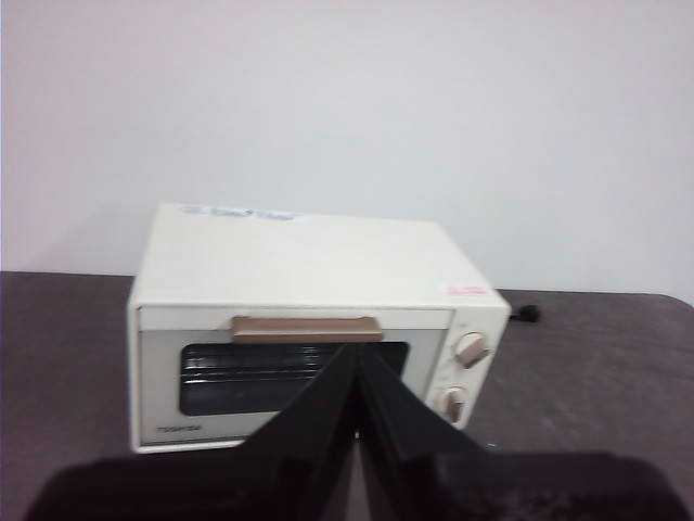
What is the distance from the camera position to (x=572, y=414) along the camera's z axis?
2.245ft

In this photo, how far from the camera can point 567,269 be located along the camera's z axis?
99.4 cm

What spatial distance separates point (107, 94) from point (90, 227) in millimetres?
200

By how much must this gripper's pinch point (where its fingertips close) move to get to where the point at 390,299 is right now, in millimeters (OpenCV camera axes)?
(33, 7, 346)

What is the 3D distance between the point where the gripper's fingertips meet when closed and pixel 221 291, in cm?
33.1

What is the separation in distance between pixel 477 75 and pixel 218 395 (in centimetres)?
59.6

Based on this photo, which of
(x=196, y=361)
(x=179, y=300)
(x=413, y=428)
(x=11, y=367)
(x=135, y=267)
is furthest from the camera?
(x=135, y=267)

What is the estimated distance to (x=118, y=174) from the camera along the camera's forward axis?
0.712 meters

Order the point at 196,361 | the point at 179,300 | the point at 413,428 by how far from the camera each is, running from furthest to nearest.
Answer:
the point at 196,361
the point at 179,300
the point at 413,428

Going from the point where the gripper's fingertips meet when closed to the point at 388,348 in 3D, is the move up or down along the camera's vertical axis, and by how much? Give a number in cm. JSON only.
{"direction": "down", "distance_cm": 5.9}

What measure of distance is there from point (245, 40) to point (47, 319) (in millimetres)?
457

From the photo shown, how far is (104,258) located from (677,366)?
95.5cm

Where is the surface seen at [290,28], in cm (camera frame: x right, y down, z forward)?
(-8.8, -31.5, 67.0)

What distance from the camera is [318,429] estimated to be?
0.086 meters

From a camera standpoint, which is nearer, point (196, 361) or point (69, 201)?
point (196, 361)

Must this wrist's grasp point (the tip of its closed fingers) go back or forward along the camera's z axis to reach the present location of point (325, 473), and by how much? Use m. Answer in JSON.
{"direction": "back", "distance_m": 0.040}

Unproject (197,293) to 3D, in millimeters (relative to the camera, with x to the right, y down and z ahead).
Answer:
(-135, 28, 424)

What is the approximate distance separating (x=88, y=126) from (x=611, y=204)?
0.891m

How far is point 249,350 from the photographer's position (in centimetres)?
45.9

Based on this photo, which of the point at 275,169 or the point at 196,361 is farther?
the point at 275,169

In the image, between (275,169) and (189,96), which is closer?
(189,96)

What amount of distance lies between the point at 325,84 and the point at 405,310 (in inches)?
15.81

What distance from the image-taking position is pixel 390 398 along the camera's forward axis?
97 mm

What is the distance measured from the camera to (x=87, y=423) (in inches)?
20.80

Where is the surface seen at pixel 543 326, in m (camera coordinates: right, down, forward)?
(0.335, 0.116, 0.878)

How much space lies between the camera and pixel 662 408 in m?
0.730

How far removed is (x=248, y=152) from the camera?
73.8 cm
